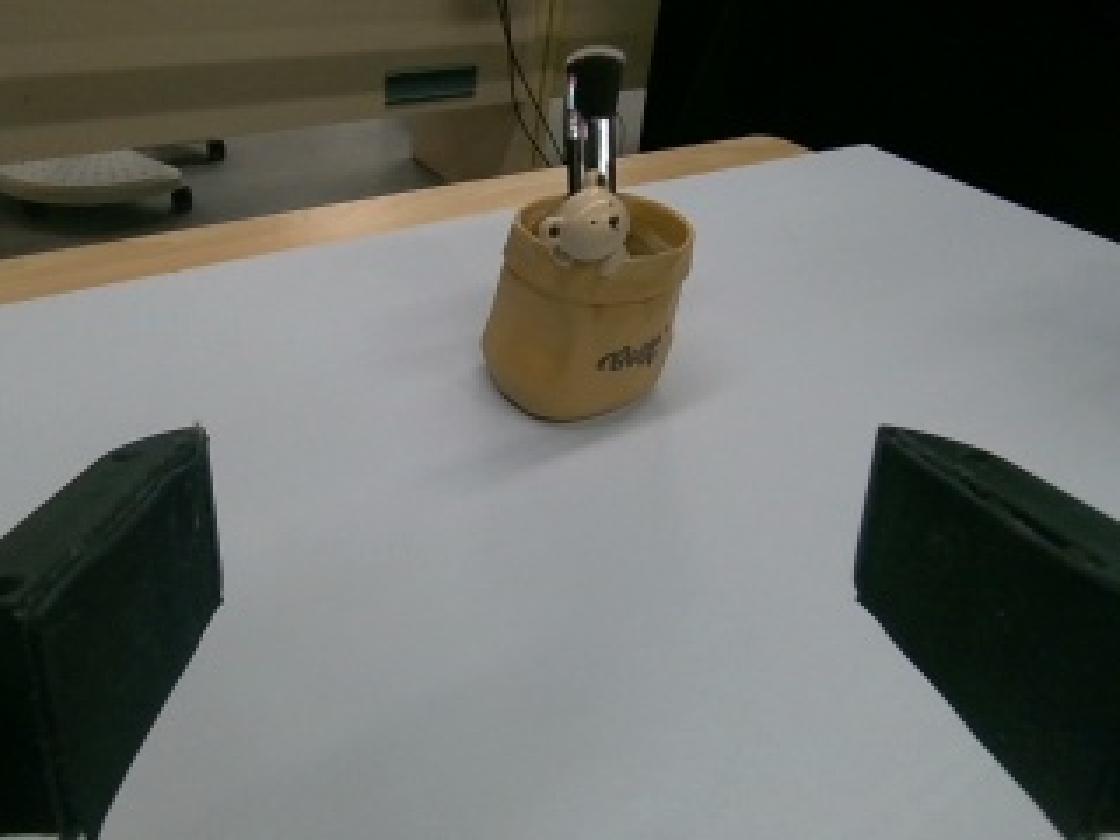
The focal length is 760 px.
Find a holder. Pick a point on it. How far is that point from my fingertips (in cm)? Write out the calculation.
Where the fingertips would meet: pixel (524, 470), depth ≈ 11.4 cm
Holder: pixel (586, 306), depth ≈ 29.8 cm
Ahead = object depth − fingertip depth = 29.8 − 11.4 = 18.4 cm
Right of the fingertips ≈ 4.0 cm
Down from the fingertips ≈ -5.2 cm
Total distance = √(ahead² + right² + down²) = √(18.4² + 4.0² + (-5.2)²) = 19.5 cm
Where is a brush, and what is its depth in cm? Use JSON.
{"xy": [593, 110], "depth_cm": 33.0}
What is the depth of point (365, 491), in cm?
29.5
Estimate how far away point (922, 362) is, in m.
0.392
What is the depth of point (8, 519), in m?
0.273
